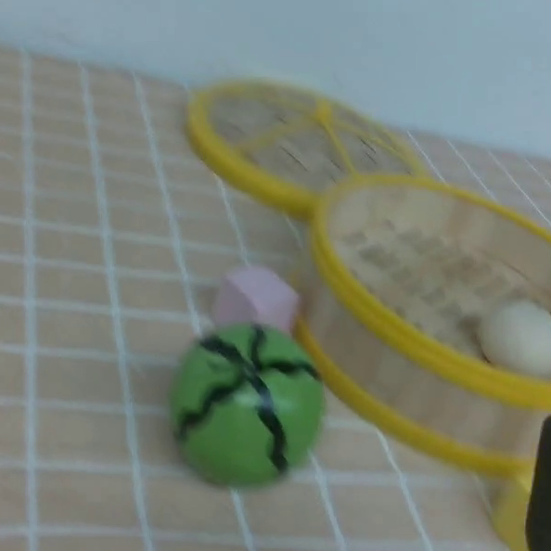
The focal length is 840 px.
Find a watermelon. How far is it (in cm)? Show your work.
Location: (246, 399)
Endpoints: (247, 324), (247, 485)
Size in pixels = 485 − 324 = 161 px
Actual size ≈ 7.4 cm
Distance = focal length × actual size ÷ size in pixels = 840 × 7.4 ÷ 161 = 38.6 cm
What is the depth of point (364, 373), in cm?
47.5
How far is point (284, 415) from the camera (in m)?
0.373
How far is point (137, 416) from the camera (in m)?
0.425
